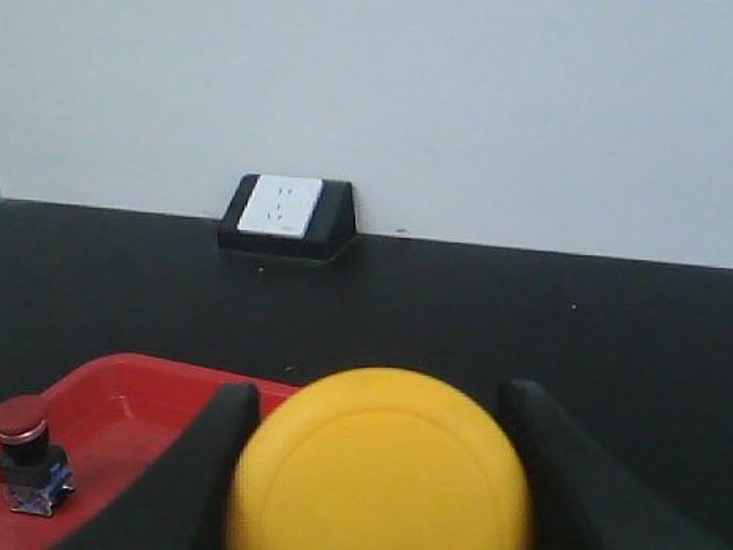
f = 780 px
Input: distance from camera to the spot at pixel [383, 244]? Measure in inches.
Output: 37 in.
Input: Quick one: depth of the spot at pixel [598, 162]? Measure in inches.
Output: 33 in.
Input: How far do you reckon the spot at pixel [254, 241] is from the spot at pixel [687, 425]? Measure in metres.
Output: 0.52 m.
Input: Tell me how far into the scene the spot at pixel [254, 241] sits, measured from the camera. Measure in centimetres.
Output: 93 cm.
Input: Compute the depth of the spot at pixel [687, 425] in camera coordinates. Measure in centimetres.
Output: 60 cm.
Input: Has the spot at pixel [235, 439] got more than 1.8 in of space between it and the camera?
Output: Yes.
